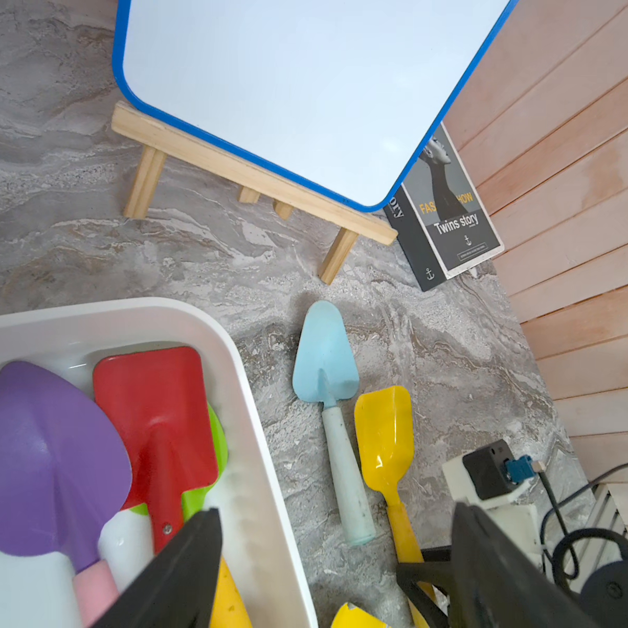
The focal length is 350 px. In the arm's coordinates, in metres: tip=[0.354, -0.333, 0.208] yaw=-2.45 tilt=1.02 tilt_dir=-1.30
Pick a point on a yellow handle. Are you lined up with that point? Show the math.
Yellow handle: at (228, 596)
Where the gripper would land if it went straight down: (185, 503)
Error right in the picture ≈ 0.031 m
Error up in the picture ≈ -0.049 m
Picture right, in the arm's axes = (cos(yaw), sin(yaw)) = (cos(-2.45), sin(-2.45)) = (-0.770, -0.638)
Picture up, in the arm's axes = (-sin(yaw), cos(yaw)) = (0.638, -0.770)
Move = error right × picture right + error up × picture up = 0.031 × (-0.770, -0.638) + (-0.049) × (0.638, -0.770) = (-0.055, 0.018) m
Target = tip + move = (0.354, -0.333) + (-0.055, 0.018) = (0.299, -0.315) m
Length of the move = √((-0.055)² + 0.018²) = 0.058 m
Lined up (within 0.02 m)? 0.058 ≥ 0.02, so no
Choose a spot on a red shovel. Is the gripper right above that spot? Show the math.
Red shovel: at (148, 387)
Where the gripper would land if it went straight down: (185, 503)
Error right in the picture ≈ -0.036 m
Error up in the picture ≈ 0.066 m
Picture right, in the arm's axes = (cos(yaw), sin(yaw)) = (cos(-2.45), sin(-2.45)) = (-0.770, -0.638)
Picture up, in the arm's axes = (-sin(yaw), cos(yaw)) = (0.638, -0.770)
Move = error right × picture right + error up × picture up = -0.036 × (-0.770, -0.638) + 0.066 × (0.638, -0.770) = (0.070, -0.028) m
Target = tip + move = (0.354, -0.333) + (0.070, -0.028) = (0.424, -0.361) m
Length of the move = √(0.070² + (-0.028)²) = 0.075 m
Lined up (within 0.02 m)? 0.075 ≥ 0.02, so no
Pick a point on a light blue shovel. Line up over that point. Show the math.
Light blue shovel: at (326, 378)
Where the gripper would land if it went straight down: (185, 503)
Error right in the picture ≈ 0.112 m
Error up in the picture ≈ 0.097 m
Picture right, in the arm's axes = (cos(yaw), sin(yaw)) = (cos(-2.45), sin(-2.45)) = (-0.770, -0.638)
Picture up, in the arm's axes = (-sin(yaw), cos(yaw)) = (0.638, -0.770)
Move = error right × picture right + error up × picture up = 0.112 × (-0.770, -0.638) + 0.097 × (0.638, -0.770) = (-0.024, -0.146) m
Target = tip + move = (0.354, -0.333) + (-0.024, -0.146) = (0.330, -0.479) m
Length of the move = √((-0.024)² + (-0.146)²) = 0.148 m
Lined up already (within 0.02 m)? 0.148 ≥ 0.02, so no
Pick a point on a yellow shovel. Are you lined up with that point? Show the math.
Yellow shovel: at (382, 415)
Where the gripper would land if it went straight down: (185, 503)
Error right in the picture ≈ 0.165 m
Error up in the picture ≈ 0.068 m
Picture right, in the arm's axes = (cos(yaw), sin(yaw)) = (cos(-2.45), sin(-2.45)) = (-0.770, -0.638)
Picture up, in the arm's axes = (-sin(yaw), cos(yaw)) = (0.638, -0.770)
Move = error right × picture right + error up × picture up = 0.165 × (-0.770, -0.638) + 0.068 × (0.638, -0.770) = (-0.084, -0.158) m
Target = tip + move = (0.354, -0.333) + (-0.084, -0.158) = (0.270, -0.491) m
Length of the move = √((-0.084)² + (-0.158)²) = 0.179 m
Lined up (within 0.02 m)? 0.179 ≥ 0.02, so no
